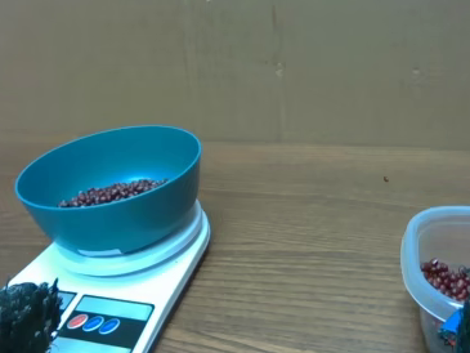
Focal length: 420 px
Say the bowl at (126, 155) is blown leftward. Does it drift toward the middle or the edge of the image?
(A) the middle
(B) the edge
B
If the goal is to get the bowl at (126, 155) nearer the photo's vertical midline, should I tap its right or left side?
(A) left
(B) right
A
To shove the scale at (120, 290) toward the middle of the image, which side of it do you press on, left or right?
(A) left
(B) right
A
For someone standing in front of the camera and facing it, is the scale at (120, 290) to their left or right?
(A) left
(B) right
B
